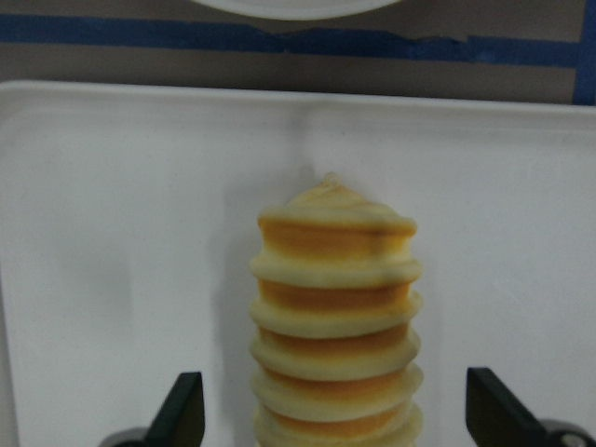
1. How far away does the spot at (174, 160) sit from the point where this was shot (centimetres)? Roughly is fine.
Roughly 17cm.
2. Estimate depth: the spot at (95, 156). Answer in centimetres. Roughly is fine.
About 17cm from the camera.
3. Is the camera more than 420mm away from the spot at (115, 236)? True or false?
False
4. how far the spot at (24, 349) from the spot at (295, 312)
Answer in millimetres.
It comes to 125mm.
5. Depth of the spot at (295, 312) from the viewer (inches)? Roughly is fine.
It's 6in away.
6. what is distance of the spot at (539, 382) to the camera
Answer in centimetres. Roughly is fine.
Roughly 20cm from the viewpoint.
